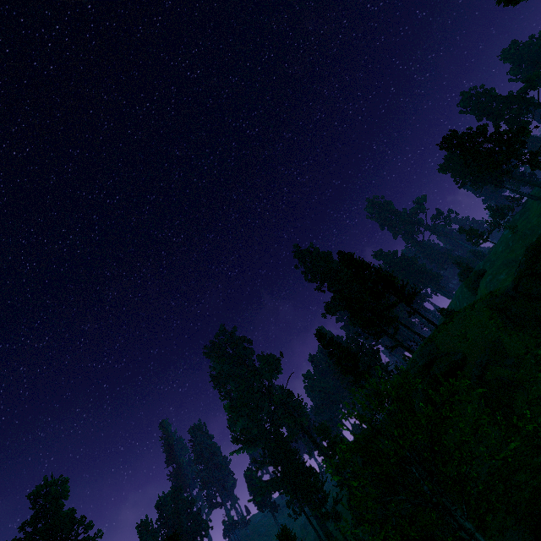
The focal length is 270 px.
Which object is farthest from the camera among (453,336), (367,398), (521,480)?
(453,336)

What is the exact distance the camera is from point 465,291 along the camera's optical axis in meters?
73.9

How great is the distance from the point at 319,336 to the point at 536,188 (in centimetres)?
7377

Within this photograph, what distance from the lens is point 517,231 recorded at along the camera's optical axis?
196 feet

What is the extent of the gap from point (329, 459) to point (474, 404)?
152 ft

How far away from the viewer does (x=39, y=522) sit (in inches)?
2505

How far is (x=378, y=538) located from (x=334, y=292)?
187 feet

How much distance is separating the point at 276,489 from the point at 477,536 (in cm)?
7082

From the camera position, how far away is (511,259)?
186 ft

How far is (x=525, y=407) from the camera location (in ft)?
61.5

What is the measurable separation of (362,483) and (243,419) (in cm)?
7073

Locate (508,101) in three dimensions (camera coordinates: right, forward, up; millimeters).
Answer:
(64382, 73188, 45857)

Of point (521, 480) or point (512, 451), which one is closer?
point (521, 480)

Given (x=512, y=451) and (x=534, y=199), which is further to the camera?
(x=534, y=199)

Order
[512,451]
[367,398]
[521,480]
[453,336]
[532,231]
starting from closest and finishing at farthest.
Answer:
[367,398]
[521,480]
[512,451]
[453,336]
[532,231]

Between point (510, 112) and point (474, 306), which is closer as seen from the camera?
point (474, 306)

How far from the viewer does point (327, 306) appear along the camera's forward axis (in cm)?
6662

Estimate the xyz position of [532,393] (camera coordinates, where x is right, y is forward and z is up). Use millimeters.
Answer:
(18209, 18766, -8532)

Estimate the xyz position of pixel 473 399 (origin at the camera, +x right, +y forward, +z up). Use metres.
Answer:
(17.02, 22.64, -10.79)

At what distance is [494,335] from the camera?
75.6 ft

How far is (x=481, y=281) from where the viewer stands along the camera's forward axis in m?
63.9

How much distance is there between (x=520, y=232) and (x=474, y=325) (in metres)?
53.3

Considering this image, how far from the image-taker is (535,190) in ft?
235
